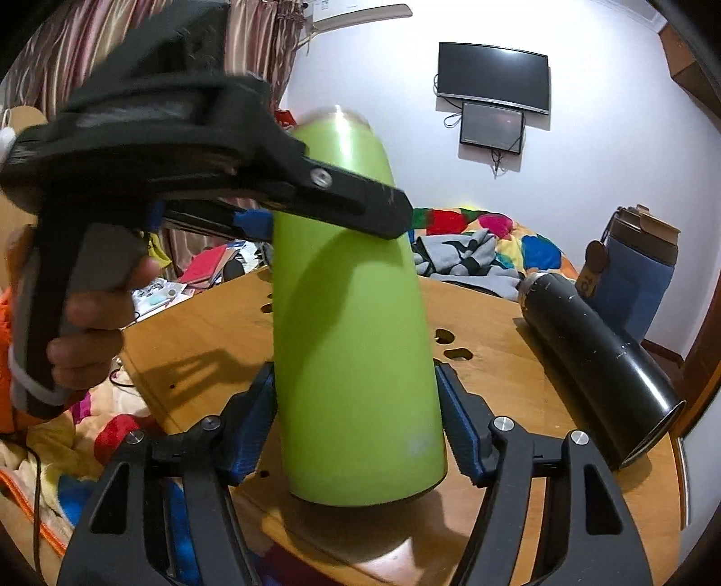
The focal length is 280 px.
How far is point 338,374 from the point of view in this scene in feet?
0.261

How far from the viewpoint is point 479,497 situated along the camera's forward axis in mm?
105

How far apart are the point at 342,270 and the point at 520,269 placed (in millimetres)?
876

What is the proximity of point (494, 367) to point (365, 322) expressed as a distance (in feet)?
0.546

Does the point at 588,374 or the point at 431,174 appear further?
the point at 431,174

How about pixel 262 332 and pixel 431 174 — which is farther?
pixel 431 174

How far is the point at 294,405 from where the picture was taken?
83mm

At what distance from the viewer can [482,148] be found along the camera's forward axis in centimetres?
147.8

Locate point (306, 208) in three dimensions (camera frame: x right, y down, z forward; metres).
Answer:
(-0.014, -0.028, 0.080)

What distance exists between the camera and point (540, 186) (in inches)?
54.19

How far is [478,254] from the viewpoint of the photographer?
690 mm

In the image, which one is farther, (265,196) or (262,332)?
(262,332)

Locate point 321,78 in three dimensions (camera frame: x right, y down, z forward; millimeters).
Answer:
(-276, -1864, 1778)

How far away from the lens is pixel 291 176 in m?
0.069

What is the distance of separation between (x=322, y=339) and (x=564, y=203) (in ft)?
6.365

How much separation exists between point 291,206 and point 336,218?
1.6 centimetres

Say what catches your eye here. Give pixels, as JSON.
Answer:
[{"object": "blue lidded tumbler", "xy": [640, 280]}, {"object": "black flask", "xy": [599, 369]}]

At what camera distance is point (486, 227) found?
806mm
